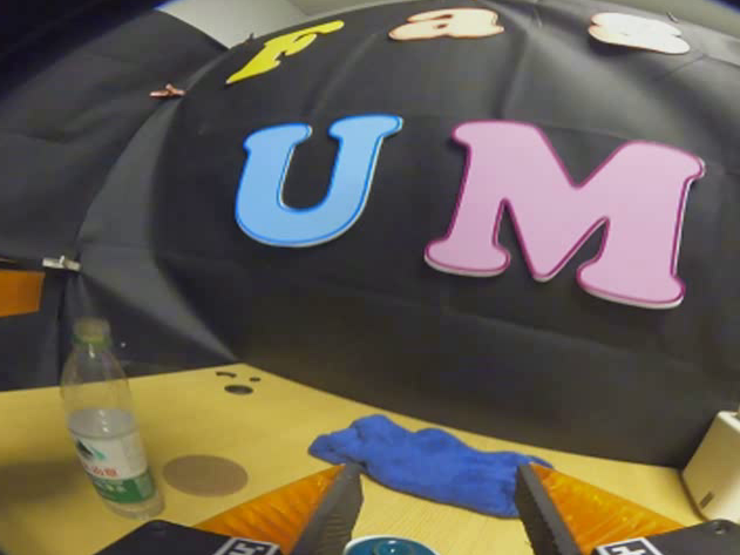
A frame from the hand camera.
The z-distance from the camera to the spot at 690,494 is 0.315 m.
Going straight from the spot at 690,494 to the spot at 581,317 covers 0.387 m.
distance from the spot at 395,114 to the spot at 313,383 is roughly 0.598 m
The distance between the lens and the spot at 230,432 is 0.490 m.
In the real scene, the spot at 449,528 and the spot at 230,432 are separated by 0.351 m, point to point.
